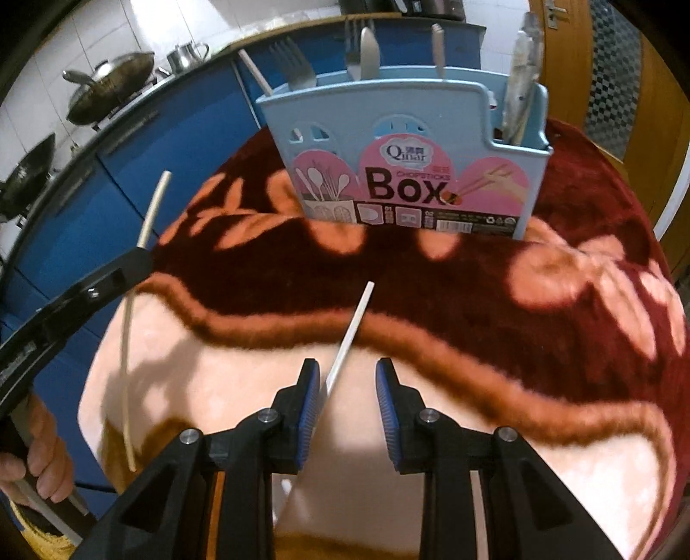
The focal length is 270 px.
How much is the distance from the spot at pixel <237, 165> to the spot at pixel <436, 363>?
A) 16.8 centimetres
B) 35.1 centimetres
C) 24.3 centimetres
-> B
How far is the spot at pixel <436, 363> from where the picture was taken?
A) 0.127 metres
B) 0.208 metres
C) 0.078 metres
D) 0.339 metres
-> A
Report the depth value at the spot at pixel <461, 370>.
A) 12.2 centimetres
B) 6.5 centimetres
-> A
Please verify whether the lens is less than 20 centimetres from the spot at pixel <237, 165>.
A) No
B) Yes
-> A
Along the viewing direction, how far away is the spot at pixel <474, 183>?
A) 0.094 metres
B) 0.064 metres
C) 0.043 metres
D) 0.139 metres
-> D
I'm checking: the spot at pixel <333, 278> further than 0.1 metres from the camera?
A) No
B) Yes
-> B
